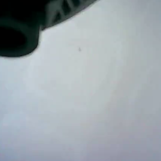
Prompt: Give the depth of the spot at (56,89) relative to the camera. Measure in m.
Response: 0.253

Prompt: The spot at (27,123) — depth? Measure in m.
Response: 0.265

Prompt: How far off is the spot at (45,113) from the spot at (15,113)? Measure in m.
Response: 0.045

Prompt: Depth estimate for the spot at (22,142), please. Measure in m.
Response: 0.272

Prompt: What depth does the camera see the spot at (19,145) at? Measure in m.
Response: 0.273

